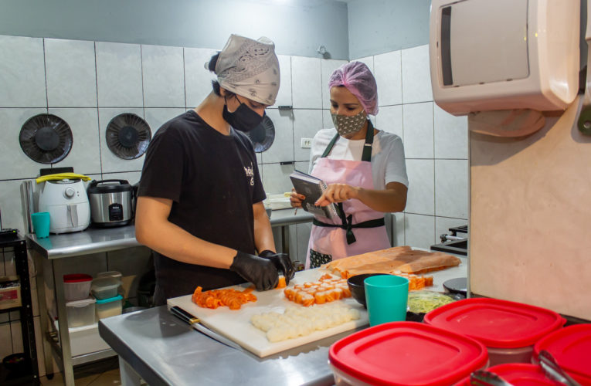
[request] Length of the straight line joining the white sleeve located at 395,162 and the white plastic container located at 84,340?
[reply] Around 161 cm, point to point.
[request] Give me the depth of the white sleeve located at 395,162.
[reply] It's roughly 275 cm from the lens.
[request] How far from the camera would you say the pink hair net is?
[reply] Maybe 267 cm.
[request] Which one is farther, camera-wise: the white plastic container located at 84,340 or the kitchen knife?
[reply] the white plastic container
